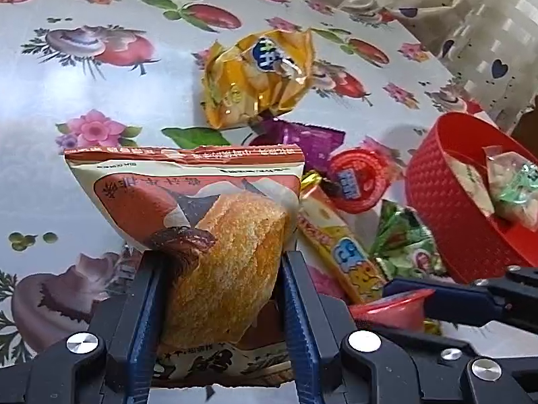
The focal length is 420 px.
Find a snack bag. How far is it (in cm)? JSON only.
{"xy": [248, 78], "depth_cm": 30.4}
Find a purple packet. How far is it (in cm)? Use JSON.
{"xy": [315, 142], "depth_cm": 27.9}
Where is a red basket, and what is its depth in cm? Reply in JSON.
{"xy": [476, 246], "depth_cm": 24.5}
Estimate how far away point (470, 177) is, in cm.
32.4
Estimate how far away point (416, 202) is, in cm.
30.3
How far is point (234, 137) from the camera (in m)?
0.310
